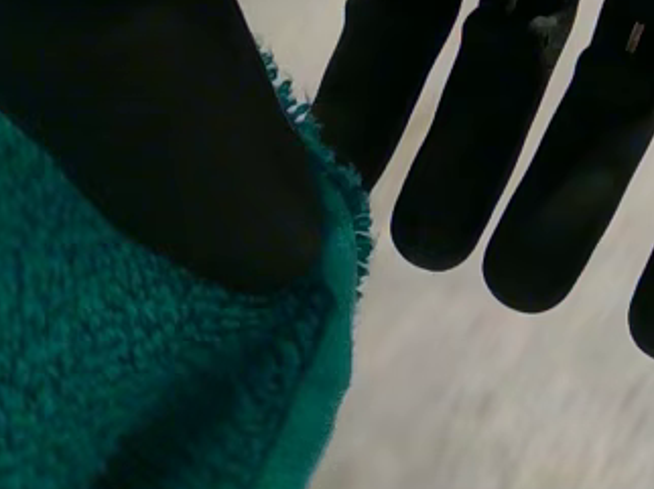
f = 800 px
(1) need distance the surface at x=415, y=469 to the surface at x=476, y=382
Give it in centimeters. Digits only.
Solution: 7.8
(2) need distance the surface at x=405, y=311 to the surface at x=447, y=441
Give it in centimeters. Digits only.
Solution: 10.0
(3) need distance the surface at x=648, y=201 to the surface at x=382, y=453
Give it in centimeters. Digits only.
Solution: 29.5
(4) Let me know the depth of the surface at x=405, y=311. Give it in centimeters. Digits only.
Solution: 58.6
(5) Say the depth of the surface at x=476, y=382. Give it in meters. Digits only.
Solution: 0.566
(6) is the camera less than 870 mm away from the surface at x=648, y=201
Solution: yes
